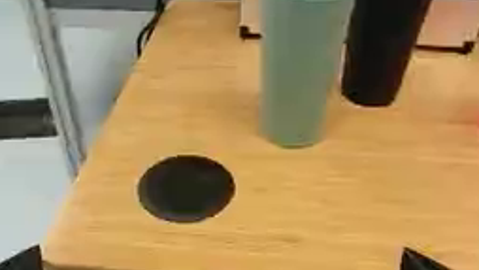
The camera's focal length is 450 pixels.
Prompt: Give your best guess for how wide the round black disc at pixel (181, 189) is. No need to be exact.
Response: 0.09 meters

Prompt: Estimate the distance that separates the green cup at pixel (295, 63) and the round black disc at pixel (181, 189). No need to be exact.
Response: 0.16 meters

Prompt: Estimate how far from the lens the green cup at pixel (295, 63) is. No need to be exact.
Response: 0.42 meters

